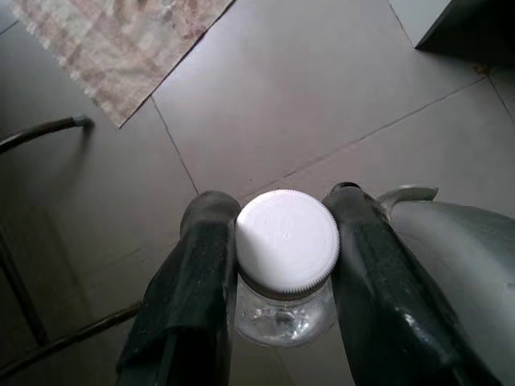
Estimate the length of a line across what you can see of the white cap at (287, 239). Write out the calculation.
Real size ≈ 2.7 cm
Edges: (285, 189), (290, 294)
Apparent size = √((290 - 285)² + (294 - 189)²) = 105 px
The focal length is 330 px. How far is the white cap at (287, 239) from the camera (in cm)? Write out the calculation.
Depth = focal length · real size / apparent size = 330 · 2.7 / 105 = 8.5 cm
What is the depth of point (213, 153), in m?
0.670
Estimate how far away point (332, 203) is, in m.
0.090
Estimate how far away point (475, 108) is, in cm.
57.9
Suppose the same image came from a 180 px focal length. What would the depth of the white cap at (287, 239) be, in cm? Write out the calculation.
Depth = focal length · real size / apparent size = 180 · 2.7 / 105 = 4.6 cm
